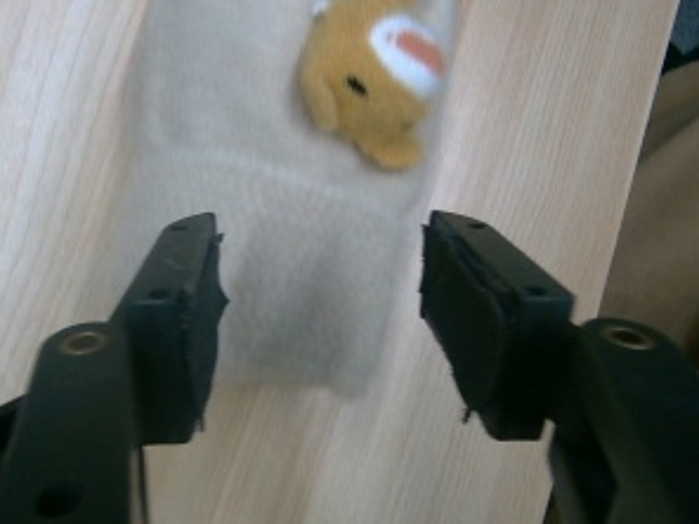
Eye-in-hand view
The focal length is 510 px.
**Can you estimate how far point [60, 284] is from point [487, 409] (centimeters)?**
12.9

**depth of point [116, 258]
[centimeters]**
15.3

**Point [586, 428] — depth (centimeters)?**
7.4

**distance from camera to point [249, 253] (centimeters)?**
14.5

**I need the depth offset of point [256, 145] relative to point [657, 411], please. [centimeters]**
8.5

